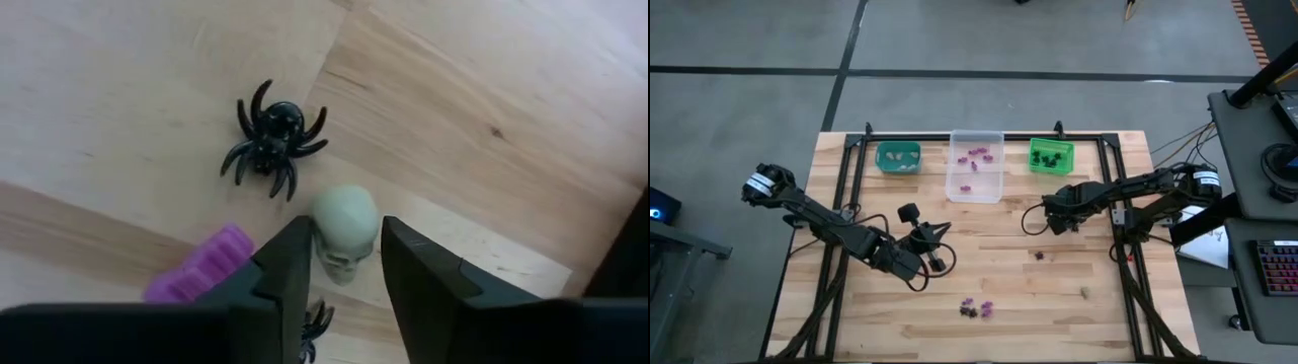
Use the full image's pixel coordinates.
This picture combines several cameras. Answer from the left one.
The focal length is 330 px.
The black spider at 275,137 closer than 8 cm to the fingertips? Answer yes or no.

Yes.

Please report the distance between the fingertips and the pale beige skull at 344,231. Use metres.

0.009

